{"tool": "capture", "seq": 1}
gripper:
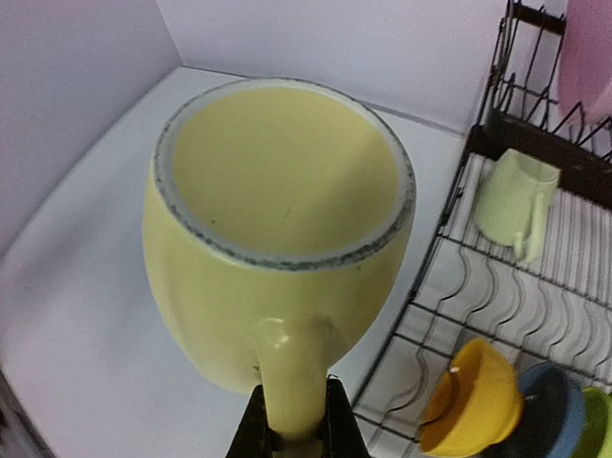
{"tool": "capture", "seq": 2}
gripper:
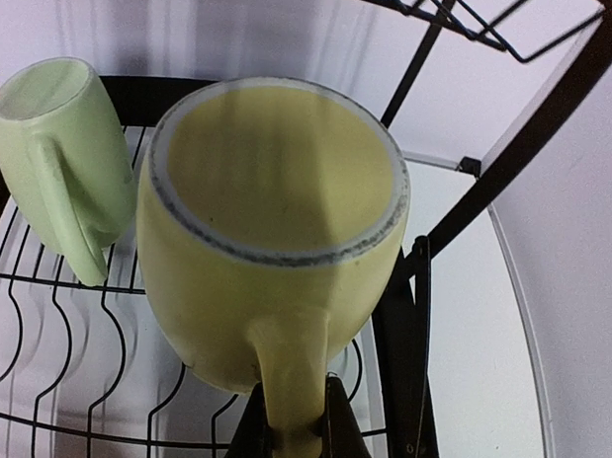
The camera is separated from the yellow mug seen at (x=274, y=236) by 6.0 cm.
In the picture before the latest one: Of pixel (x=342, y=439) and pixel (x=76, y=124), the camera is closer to pixel (x=342, y=439).
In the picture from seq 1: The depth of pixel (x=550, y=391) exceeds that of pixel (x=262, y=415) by 13.4 cm.
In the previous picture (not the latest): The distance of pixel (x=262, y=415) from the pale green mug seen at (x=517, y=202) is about 33.4 cm.
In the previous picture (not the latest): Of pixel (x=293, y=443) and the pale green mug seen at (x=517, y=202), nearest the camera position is pixel (x=293, y=443).
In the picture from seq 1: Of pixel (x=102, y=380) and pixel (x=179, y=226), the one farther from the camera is pixel (x=102, y=380).
